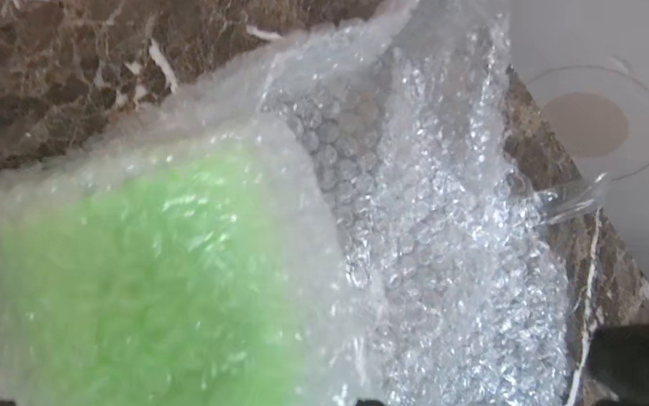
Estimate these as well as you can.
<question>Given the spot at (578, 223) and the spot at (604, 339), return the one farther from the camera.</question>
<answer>The spot at (578, 223).</answer>
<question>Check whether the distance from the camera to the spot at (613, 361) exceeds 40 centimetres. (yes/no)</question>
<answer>No.</answer>
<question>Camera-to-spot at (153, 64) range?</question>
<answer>20.3 centimetres.</answer>
